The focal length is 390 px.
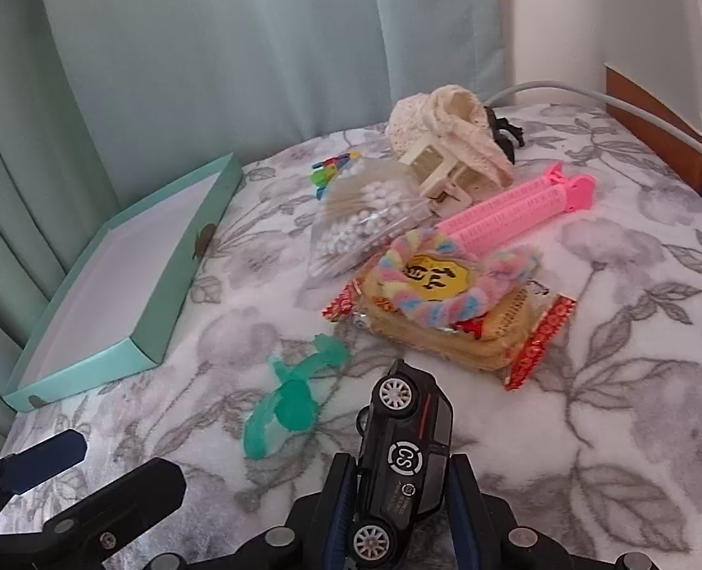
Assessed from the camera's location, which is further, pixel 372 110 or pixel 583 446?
pixel 372 110

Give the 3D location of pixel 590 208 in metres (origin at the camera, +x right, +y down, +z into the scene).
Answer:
(0.149, -0.056, 0.211)

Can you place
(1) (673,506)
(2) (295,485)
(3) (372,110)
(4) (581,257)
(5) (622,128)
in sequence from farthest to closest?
(3) (372,110) → (5) (622,128) → (4) (581,257) → (2) (295,485) → (1) (673,506)

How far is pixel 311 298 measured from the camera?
0.226m

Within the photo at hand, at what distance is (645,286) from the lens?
0.505 ft

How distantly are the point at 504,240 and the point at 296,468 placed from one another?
159 millimetres

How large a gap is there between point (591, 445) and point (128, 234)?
22.21 inches

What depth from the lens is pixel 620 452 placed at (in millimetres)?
104

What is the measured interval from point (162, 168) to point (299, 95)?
8.16 inches

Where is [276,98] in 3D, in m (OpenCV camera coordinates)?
(-0.089, -0.218, 0.405)

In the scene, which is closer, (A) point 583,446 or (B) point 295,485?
(A) point 583,446

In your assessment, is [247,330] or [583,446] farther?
[247,330]

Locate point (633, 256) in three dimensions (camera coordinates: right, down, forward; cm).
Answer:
(15.2, -2.3, 17.1)

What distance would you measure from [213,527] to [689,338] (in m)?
0.233

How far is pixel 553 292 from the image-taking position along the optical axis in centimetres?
15.4

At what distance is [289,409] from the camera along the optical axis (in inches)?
6.00

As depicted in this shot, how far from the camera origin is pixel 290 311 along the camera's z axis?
22.3 cm

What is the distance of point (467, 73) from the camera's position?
14.31 inches

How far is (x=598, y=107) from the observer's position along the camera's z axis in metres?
0.357

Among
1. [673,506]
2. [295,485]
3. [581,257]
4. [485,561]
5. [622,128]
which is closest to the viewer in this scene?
[485,561]

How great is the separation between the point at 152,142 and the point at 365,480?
19.51 inches

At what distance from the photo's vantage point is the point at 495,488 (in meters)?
0.113

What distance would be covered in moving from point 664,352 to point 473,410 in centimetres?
9.2
